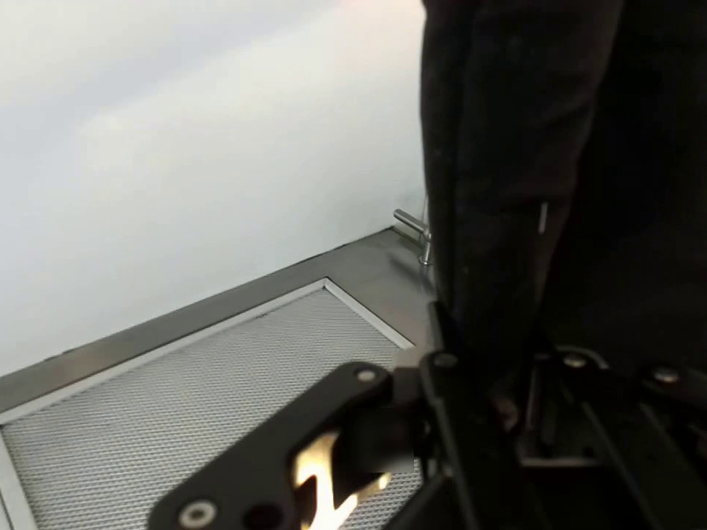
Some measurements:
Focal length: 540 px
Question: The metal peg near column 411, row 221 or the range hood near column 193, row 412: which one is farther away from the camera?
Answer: The metal peg is the farther one.

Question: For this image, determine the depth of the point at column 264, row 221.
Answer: I'd say 438 mm.

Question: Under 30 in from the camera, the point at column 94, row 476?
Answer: Yep.

